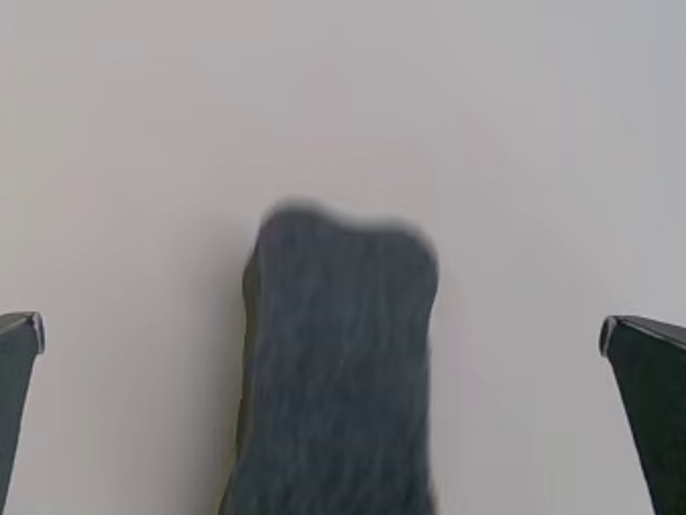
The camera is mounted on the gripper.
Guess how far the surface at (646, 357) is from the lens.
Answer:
96 mm
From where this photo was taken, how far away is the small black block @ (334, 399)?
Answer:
145 mm
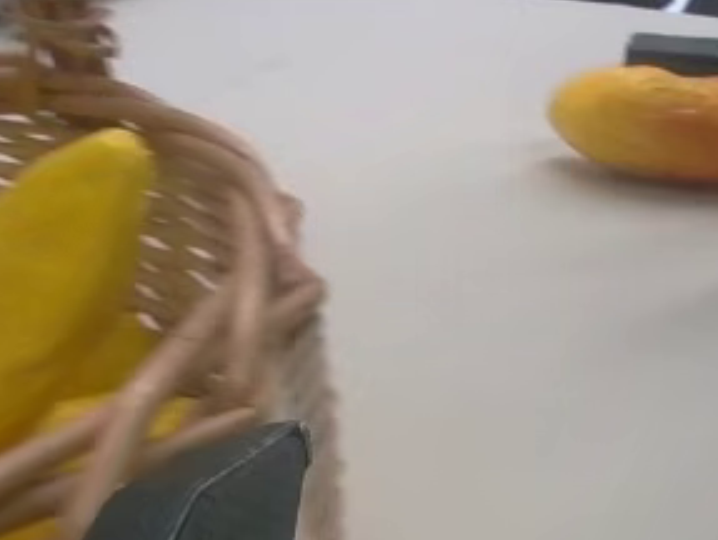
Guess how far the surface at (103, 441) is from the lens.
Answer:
108 mm
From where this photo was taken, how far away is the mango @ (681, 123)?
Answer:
403 mm
